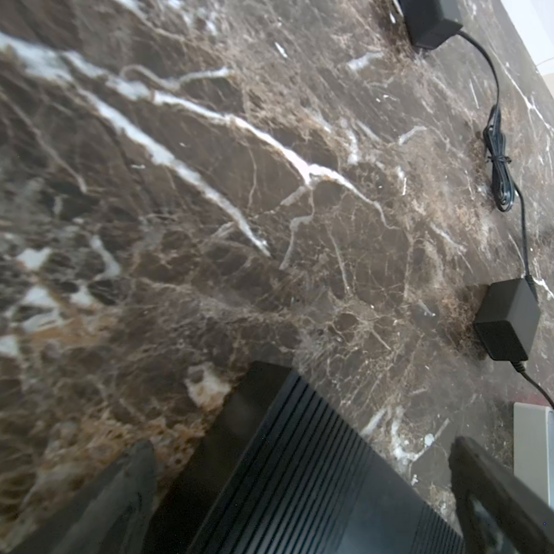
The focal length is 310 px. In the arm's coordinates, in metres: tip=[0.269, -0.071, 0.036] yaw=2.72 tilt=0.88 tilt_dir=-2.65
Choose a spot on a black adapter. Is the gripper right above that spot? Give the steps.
Black adapter: at (434, 30)
Spot straight below the gripper: (283, 453)
Offset right in the picture: about 0.127 m
Offset up in the picture: about 0.237 m
Picture right, in the arm's axes = (cos(yaw), sin(yaw)) = (cos(2.72), sin(2.72)) = (-0.912, 0.409)
Picture up, in the arm's axes = (-sin(yaw), cos(yaw)) = (-0.409, -0.912)
Move = offset right * picture right + offset up * picture up = 0.127 * (-0.912, 0.409) + 0.237 * (-0.409, -0.912) = (-0.213, -0.164) m
Goal = tip + move = (0.269, -0.071) + (-0.213, -0.164) = (0.056, -0.235) m
Distance to move = sqrt((-0.213)^2 + (-0.164)^2) = 0.269 m
Lined up (within 0.02 m)? 0.269 >= 0.02, so no
